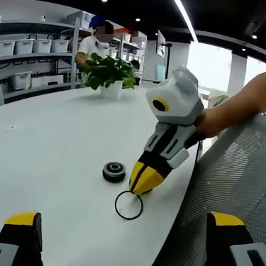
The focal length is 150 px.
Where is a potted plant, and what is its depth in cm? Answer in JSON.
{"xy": [108, 72], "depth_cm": 81.6}
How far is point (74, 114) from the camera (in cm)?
61.2
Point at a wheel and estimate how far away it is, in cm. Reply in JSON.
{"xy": [114, 171], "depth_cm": 27.1}
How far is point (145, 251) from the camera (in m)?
0.157
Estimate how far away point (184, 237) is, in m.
0.179
